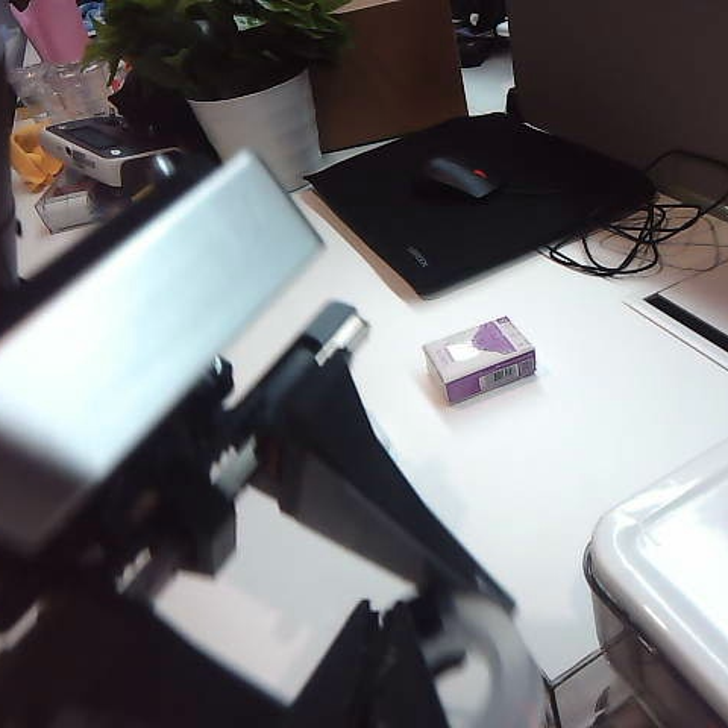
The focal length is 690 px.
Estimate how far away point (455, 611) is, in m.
0.184
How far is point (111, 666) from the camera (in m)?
0.149
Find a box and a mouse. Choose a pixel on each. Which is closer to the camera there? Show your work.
Box: at (486, 357), depth ≈ 52.0 cm
Mouse: at (448, 173), depth ≈ 75.0 cm
Depths: 52.0 < 75.0
Closer: box
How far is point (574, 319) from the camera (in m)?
0.585
